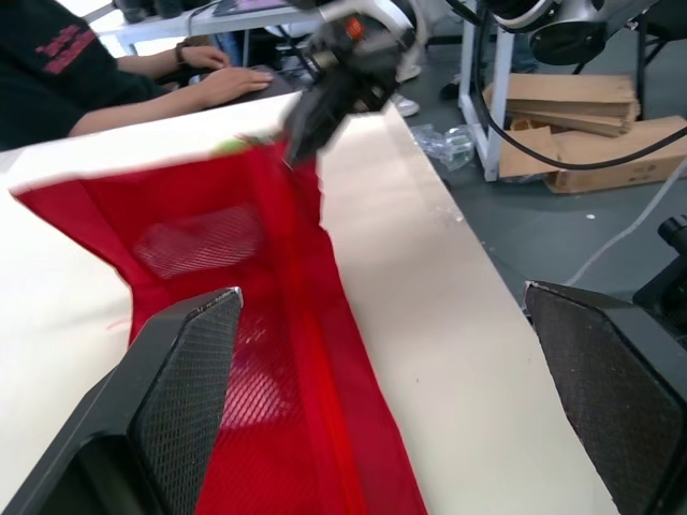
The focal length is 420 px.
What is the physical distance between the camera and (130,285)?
12.91 inches

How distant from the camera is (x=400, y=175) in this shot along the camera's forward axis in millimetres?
450

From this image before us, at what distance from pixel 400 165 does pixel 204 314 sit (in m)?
0.408

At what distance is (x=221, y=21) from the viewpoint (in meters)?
1.166

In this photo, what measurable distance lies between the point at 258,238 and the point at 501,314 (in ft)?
0.627

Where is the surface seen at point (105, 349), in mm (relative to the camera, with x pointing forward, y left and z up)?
(328, 189, -69)

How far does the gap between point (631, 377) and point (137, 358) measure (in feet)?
0.253

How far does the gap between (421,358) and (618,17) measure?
283 millimetres

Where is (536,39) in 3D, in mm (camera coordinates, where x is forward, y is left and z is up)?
(320, -146, 171)

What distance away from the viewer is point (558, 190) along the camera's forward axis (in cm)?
136.4

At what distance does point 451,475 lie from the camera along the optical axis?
23.8 cm

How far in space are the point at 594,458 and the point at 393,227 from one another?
0.326 meters

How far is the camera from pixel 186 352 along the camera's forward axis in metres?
0.070

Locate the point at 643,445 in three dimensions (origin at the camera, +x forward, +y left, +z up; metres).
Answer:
(0.063, -0.045, -0.028)

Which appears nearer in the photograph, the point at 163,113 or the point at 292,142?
the point at 292,142

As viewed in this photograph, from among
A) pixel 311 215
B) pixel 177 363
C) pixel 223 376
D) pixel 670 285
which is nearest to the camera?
pixel 177 363

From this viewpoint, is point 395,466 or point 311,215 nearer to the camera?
point 395,466

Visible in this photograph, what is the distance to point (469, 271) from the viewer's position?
0.346 m

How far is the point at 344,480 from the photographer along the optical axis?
0.765 ft

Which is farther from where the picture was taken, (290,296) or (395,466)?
(290,296)

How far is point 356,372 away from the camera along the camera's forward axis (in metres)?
0.281

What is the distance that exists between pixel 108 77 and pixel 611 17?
942 mm

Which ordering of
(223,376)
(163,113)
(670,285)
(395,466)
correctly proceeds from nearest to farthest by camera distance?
(223,376) → (395,466) → (670,285) → (163,113)
